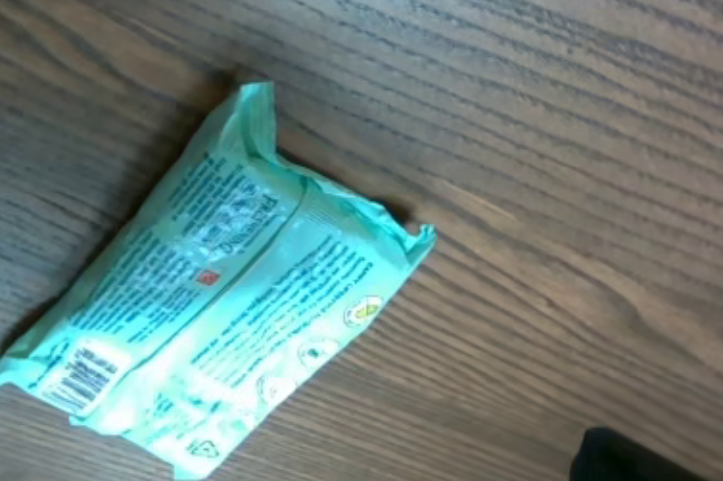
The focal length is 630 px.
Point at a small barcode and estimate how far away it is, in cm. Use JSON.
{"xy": [91, 372], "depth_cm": 18.6}
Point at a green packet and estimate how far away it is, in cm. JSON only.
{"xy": [257, 261], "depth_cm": 16.5}
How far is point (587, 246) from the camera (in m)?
0.208
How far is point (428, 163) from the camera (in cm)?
18.9
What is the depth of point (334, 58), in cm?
17.2
